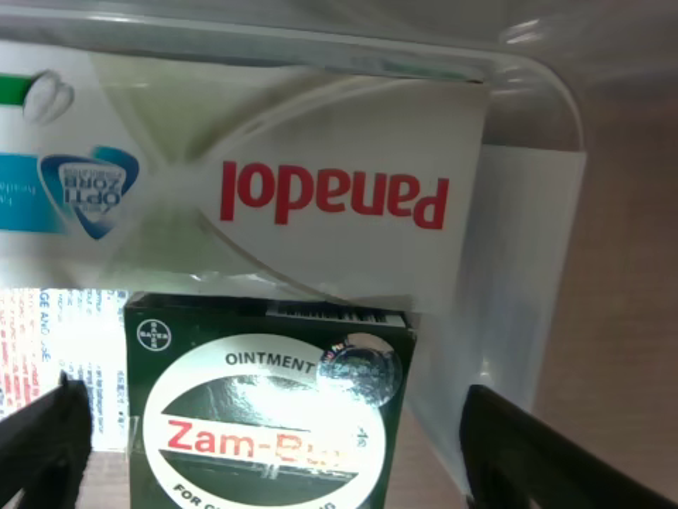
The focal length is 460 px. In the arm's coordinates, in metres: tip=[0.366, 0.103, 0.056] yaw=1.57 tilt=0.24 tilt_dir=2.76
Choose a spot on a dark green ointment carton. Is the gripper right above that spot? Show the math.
Dark green ointment carton: pixel (269, 379)
Going straight down, the gripper lands at: (270, 395)
Offset right in the image ≈ 0.000 m
Offset up in the image ≈ 0.004 m
Image right, in the arm's axes = (cos(yaw), sin(yaw)) = (cos(1.57), sin(1.57)) = (0.001, 1.000)
Image up, in the arm's axes = (-sin(yaw), cos(yaw)) = (-1.000, 0.001)
Move = offset right × image right + offset up × image up = 0.000 × (0.001, 1.000) + 0.004 × (-1.000, 0.001) = (-0.004, 0.000) m
New position = tip + move = (0.366, 0.103) + (-0.004, 0.000) = (0.362, 0.103) m
Distance to move = √((-0.004)² + 0.000²) = 0.004 m
Lined up (within 0.02 m)? 0.004 < 0.02, so yes
